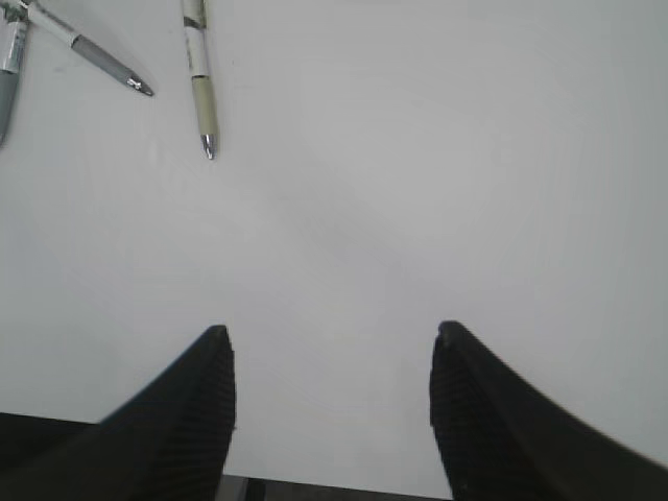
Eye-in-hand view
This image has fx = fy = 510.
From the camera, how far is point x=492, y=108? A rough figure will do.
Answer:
~37 centimetres.
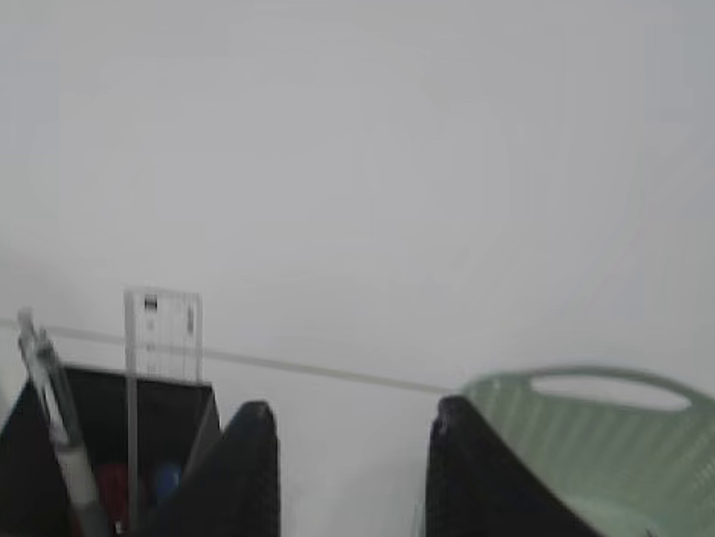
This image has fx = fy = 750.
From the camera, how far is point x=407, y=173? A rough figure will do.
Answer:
~53 centimetres.
